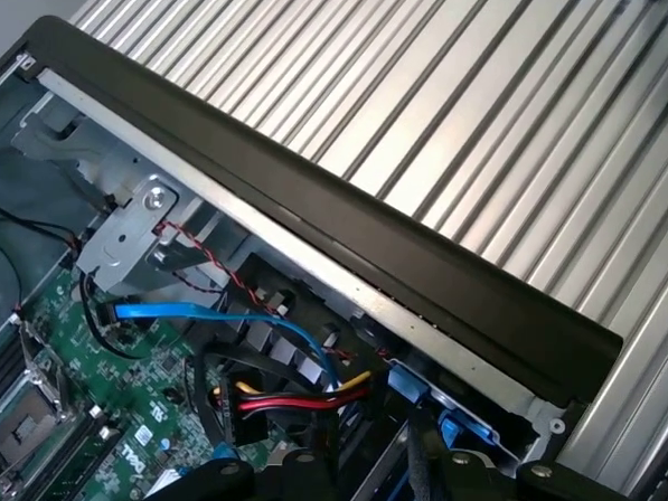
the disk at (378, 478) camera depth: 18.1 centimetres.
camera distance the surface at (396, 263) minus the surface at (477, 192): -18.7 centimetres.
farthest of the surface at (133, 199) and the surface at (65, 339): The surface at (65, 339).
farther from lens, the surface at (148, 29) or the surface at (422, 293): The surface at (148, 29).
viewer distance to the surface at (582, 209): 34.7 centimetres.
